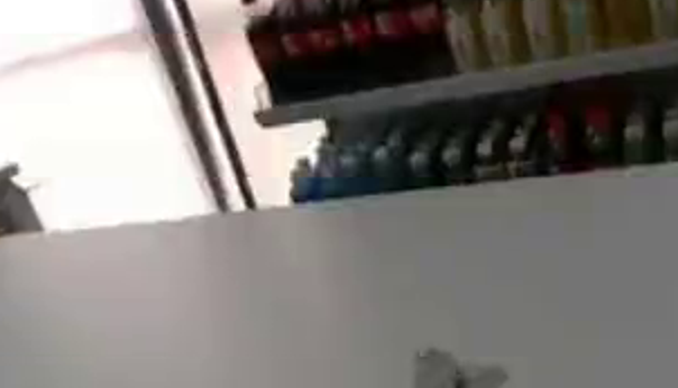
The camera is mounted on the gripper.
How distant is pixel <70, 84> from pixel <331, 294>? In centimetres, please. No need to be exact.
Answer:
About 242 cm.
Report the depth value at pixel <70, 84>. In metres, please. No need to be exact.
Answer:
About 2.75 m.
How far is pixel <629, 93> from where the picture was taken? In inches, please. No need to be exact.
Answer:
About 57 in.
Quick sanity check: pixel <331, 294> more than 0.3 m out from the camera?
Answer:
Yes.
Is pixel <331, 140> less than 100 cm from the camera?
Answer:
No.
